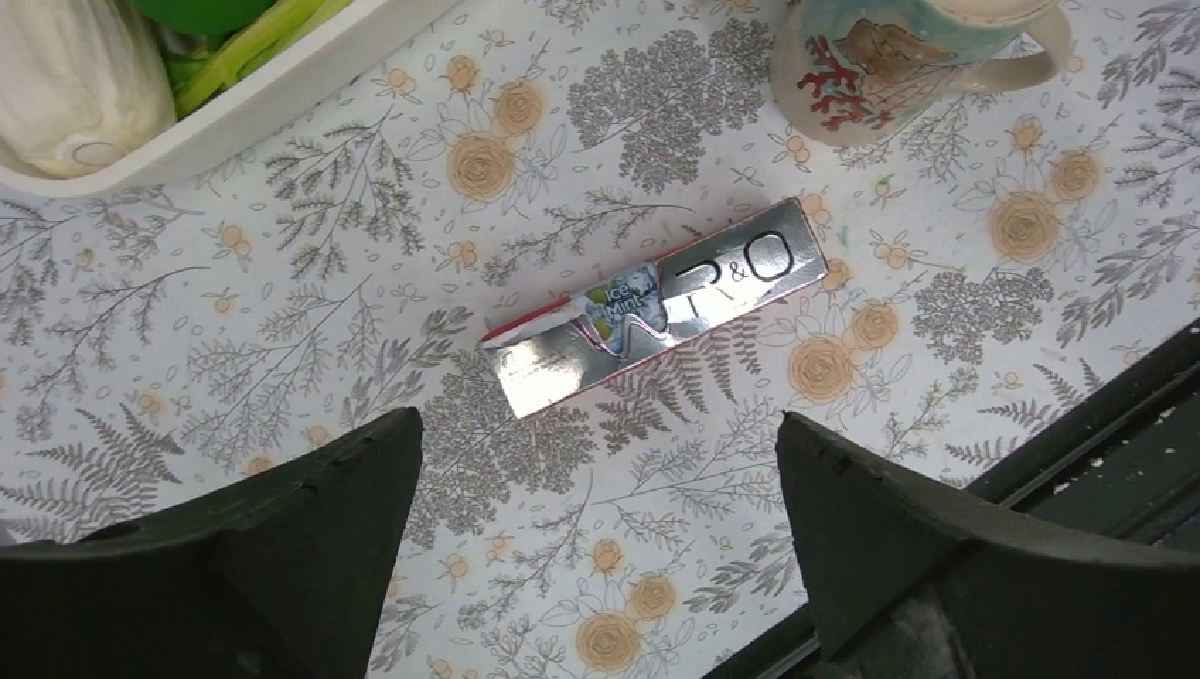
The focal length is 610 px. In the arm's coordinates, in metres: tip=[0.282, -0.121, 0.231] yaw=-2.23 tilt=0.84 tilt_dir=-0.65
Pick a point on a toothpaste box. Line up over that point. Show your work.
Toothpaste box: at (623, 321)
Going straight down, the gripper lands at: (601, 370)
Offset right in the picture ≈ 0.012 m
Offset up in the picture ≈ 0.026 m
Picture right, in the arm's axes = (cos(yaw), sin(yaw)) = (cos(-2.23), sin(-2.23)) = (-0.612, -0.790)
Picture up, in the arm's axes = (-sin(yaw), cos(yaw)) = (0.790, -0.612)
Move = offset right * picture right + offset up * picture up = 0.012 * (-0.612, -0.790) + 0.026 * (0.790, -0.612) = (0.013, -0.025) m
Goal = tip + move = (0.282, -0.121) + (0.013, -0.025) = (0.295, -0.146) m
Distance to move = sqrt(0.013^2 + (-0.025)^2) = 0.028 m
Lined up to begin with (within 0.02 m)? 0.028 >= 0.02, so no
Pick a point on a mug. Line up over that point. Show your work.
Mug: at (872, 55)
Going straight down, the gripper lands at: (601, 370)
Offset right in the picture ≈ 0.118 m
Offset up in the picture ≈ 0.141 m
Picture right, in the arm's axes = (cos(yaw), sin(yaw)) = (cos(-2.23), sin(-2.23)) = (-0.612, -0.790)
Picture up, in the arm's axes = (-sin(yaw), cos(yaw)) = (0.790, -0.612)
Move = offset right * picture right + offset up * picture up = 0.118 * (-0.612, -0.790) + 0.141 * (0.790, -0.612) = (0.039, -0.180) m
Goal = tip + move = (0.282, -0.121) + (0.039, -0.180) = (0.321, -0.301) m
Distance to move = sqrt(0.039^2 + (-0.180)^2) = 0.184 m
Lined up to begin with (within 0.02 m)? 0.184 >= 0.02, so no
